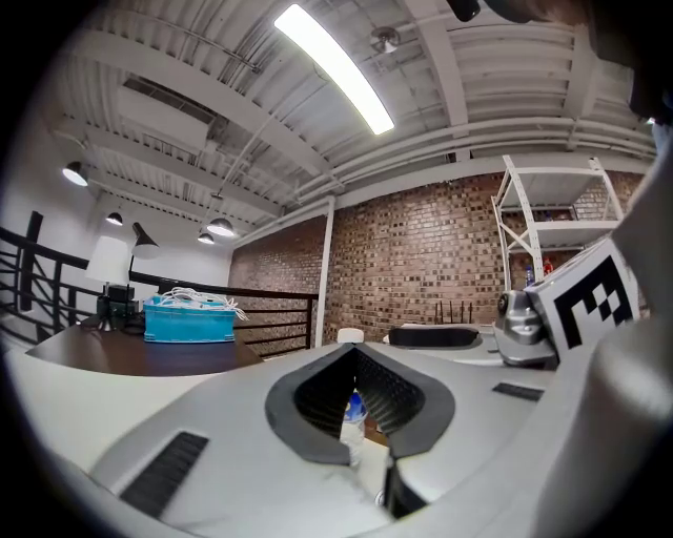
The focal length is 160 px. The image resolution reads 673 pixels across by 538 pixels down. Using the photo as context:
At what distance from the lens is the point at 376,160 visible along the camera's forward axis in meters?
1.77

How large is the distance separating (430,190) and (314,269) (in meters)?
1.91

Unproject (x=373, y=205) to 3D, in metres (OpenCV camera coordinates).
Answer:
(0.392, -0.814, 2.025)

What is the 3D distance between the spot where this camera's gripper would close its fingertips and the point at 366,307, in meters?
1.76

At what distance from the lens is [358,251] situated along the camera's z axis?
2.02 metres

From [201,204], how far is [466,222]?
17.039 ft

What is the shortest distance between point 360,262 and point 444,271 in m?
0.97

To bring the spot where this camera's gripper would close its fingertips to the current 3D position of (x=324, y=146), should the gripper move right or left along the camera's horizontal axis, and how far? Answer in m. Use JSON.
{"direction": "left", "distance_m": 0.271}

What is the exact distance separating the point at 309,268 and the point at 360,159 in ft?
5.60

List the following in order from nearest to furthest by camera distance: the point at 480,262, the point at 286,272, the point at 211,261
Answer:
1. the point at 480,262
2. the point at 286,272
3. the point at 211,261

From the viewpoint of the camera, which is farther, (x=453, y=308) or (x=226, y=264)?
(x=226, y=264)

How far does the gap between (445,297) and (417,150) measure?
153.4 cm

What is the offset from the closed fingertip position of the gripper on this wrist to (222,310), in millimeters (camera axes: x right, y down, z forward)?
(-518, 133, 444)

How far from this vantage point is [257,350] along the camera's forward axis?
259.9cm

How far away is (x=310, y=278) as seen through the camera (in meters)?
2.43

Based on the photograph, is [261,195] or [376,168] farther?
[261,195]

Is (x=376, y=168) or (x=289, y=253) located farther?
(x=289, y=253)

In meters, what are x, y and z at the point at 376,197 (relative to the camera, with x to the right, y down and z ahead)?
(0.438, -0.936, 2.018)

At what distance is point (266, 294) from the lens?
1538 mm

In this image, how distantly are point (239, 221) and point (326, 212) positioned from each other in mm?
3010

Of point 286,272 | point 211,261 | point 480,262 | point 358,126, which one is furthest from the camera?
point 211,261

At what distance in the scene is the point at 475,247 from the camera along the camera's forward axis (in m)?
1.26

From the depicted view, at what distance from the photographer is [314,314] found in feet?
7.30

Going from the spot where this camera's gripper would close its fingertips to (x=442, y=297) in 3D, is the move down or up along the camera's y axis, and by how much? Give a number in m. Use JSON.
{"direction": "down", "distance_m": 0.256}

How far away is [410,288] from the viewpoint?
157.4 cm

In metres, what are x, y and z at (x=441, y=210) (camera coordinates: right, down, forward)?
(1.049, -0.604, 1.518)

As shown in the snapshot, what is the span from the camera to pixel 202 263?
3604 millimetres
